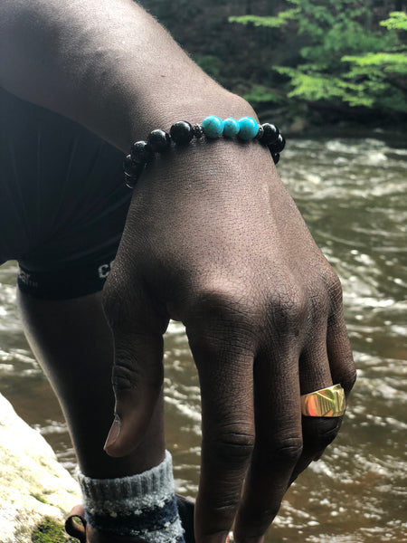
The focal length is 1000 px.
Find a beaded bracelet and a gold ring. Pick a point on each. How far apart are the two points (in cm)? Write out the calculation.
Beaded bracelet: at (199, 131), depth ~ 51.4 cm
Gold ring: at (324, 402), depth ~ 48.0 cm
Gap in the image plane ~ 14.8 cm
Depth gap = 51.4 - 48.0 = 3.4 cm
Distance = sqrt(gap in the image plane**2 + depth gap**2) = sqrt(14.8**2 + 3.4**2) = 15.2 cm
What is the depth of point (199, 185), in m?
0.502
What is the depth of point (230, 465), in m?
0.461
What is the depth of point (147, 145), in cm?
51.3
